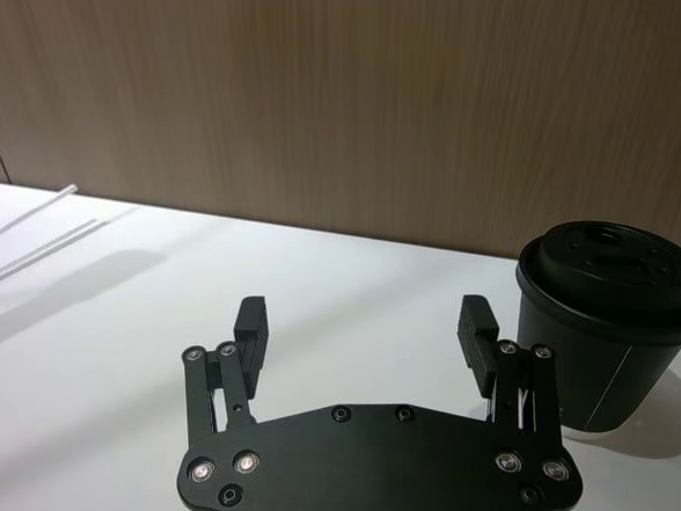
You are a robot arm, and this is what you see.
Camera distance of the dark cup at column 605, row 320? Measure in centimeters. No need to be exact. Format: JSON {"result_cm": 20}
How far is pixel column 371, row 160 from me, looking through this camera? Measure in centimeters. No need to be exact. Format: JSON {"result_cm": 41}
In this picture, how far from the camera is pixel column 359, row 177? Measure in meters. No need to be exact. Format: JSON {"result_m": 0.42}
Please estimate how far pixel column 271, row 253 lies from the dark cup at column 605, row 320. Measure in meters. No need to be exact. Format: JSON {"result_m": 0.30}
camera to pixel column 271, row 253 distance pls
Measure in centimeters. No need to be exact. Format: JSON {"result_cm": 43}
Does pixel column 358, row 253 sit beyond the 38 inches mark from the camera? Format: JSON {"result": false}
